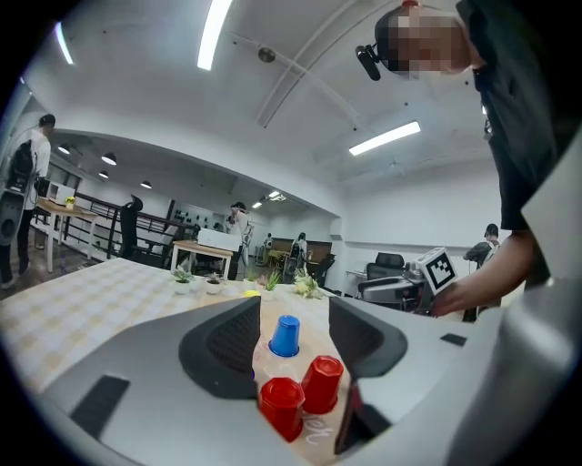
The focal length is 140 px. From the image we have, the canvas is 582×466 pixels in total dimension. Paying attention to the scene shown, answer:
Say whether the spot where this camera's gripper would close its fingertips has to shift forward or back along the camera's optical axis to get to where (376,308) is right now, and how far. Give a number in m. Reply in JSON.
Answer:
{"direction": "back", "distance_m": 0.043}

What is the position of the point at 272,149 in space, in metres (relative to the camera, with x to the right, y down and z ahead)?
(-0.453, -1.790, 2.711)

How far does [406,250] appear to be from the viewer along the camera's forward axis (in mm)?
2380

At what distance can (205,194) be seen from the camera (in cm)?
524.1

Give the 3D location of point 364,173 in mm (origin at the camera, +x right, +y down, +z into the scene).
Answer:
(1875, -1545, 3230)

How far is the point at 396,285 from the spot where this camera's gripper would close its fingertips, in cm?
22.2

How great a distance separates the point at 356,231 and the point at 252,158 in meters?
3.035

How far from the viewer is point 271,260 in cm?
564.8

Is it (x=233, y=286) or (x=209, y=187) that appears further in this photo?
(x=209, y=187)

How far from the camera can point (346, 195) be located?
3962 millimetres

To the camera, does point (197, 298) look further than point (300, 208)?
No

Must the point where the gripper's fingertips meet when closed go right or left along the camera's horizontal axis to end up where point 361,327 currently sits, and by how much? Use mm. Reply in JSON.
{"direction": "right", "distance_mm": 29}

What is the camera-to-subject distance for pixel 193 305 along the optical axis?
0.341 m

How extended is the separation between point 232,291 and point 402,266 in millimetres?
1750

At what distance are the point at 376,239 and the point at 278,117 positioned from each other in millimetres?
3454

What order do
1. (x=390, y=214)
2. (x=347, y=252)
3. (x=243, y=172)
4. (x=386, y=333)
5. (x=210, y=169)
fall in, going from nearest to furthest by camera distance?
1. (x=386, y=333)
2. (x=243, y=172)
3. (x=390, y=214)
4. (x=347, y=252)
5. (x=210, y=169)

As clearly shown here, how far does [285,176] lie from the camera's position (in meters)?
2.864

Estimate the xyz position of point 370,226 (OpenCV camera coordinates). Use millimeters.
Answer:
(1921, -139, 3142)

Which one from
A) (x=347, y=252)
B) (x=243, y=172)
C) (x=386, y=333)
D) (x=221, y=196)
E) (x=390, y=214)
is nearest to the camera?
(x=386, y=333)

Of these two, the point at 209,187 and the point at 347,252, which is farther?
the point at 209,187

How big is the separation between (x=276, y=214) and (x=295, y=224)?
48.02 inches

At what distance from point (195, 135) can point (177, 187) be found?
405.6 centimetres

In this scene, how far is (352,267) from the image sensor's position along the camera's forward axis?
336.8cm

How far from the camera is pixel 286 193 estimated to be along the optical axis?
115.09 inches

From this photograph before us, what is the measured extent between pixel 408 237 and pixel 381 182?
1.565m

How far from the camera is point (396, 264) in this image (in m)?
1.399

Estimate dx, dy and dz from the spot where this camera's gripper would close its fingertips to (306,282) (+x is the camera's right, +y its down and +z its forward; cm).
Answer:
(6.5, 21.9, 59.5)
